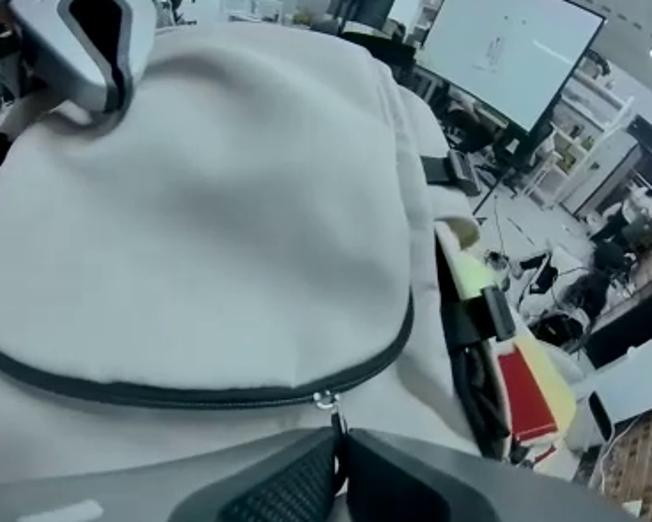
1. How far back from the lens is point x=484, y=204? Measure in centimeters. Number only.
243.8
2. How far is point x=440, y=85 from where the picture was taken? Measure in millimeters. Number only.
3182
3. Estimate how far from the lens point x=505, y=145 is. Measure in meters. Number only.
2.762
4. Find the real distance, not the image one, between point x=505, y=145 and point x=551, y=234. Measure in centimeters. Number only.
121.7
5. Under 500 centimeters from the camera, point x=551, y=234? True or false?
True.
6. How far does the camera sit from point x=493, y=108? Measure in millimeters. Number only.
1520
